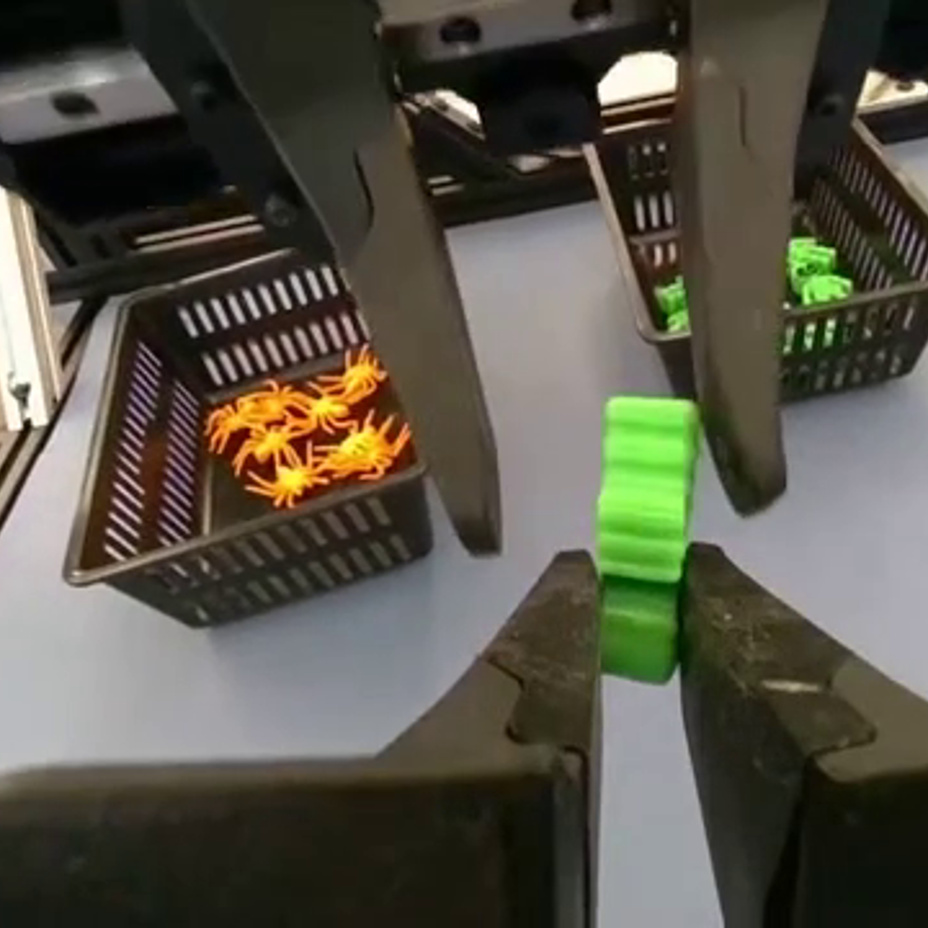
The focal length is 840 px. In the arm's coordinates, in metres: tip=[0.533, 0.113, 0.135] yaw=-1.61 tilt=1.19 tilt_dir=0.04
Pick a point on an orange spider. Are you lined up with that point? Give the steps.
Orange spider: pixel (297, 475)
Where the gripper would land, going straight down: (636, 600)
Error right in the picture ≈ -0.135 m
Error up in the picture ≈ 0.164 m
Picture right, in the arm's axes = (cos(yaw), sin(yaw)) = (cos(-1.61), sin(-1.61)) = (-0.039, -0.999)
Picture up, in the arm's axes = (-sin(yaw), cos(yaw)) = (0.999, -0.039)
Move = error right · picture right + error up · picture up = -0.135 · (-0.039, -0.999) + 0.164 · (0.999, -0.039) = (0.169, 0.128) m
Goal = tip + move = (0.533, 0.113) + (0.169, 0.128) = (0.702, 0.241) m
Length of the move = √(0.169² + 0.128²) = 0.212 m
Lined up (within 0.02 m)? 0.212 ≥ 0.02, so no
